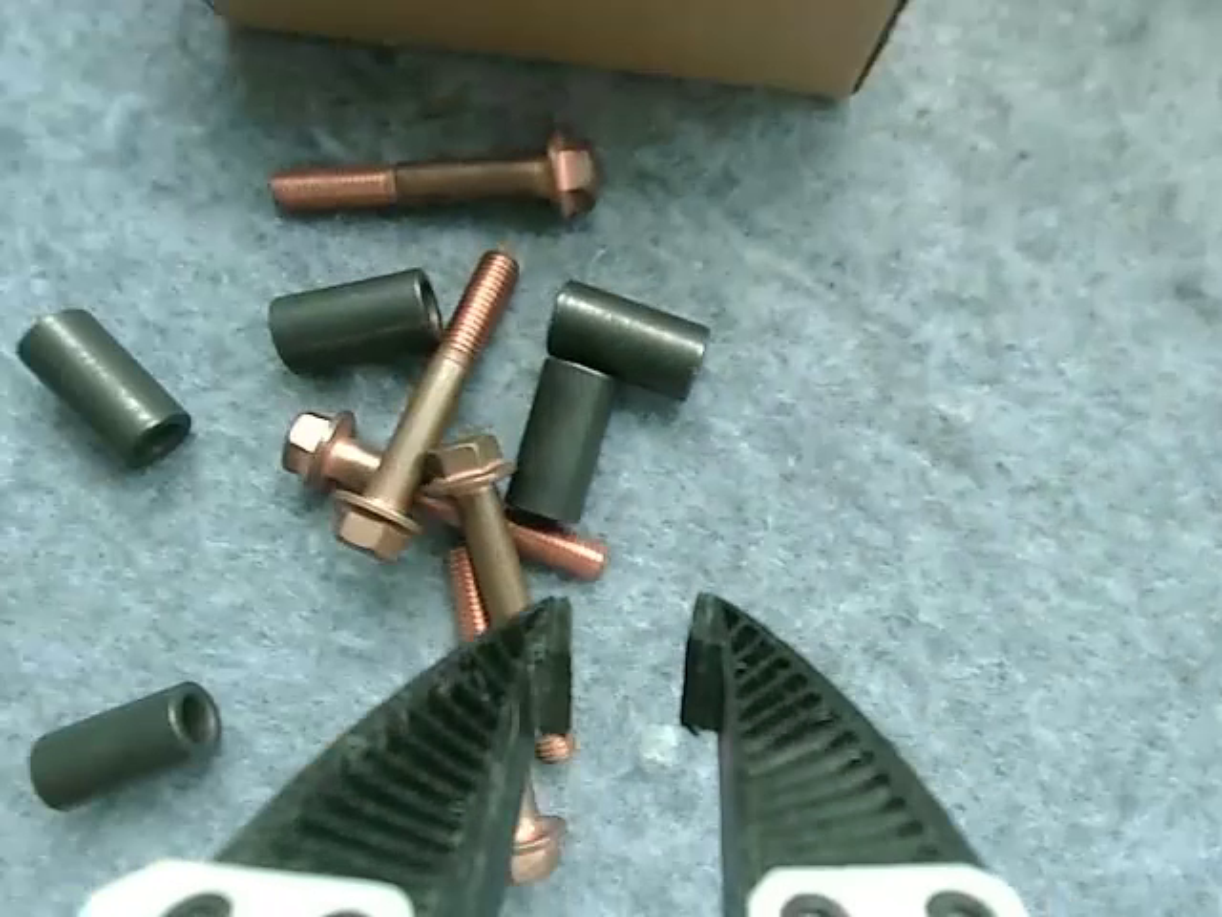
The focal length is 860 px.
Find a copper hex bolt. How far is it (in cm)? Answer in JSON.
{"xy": [562, 176], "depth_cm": 19.1}
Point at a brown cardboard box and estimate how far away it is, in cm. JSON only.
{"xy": [808, 46], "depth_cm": 18.9}
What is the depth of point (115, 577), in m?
0.20
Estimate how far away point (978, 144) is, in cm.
20.7
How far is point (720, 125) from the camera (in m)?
0.21
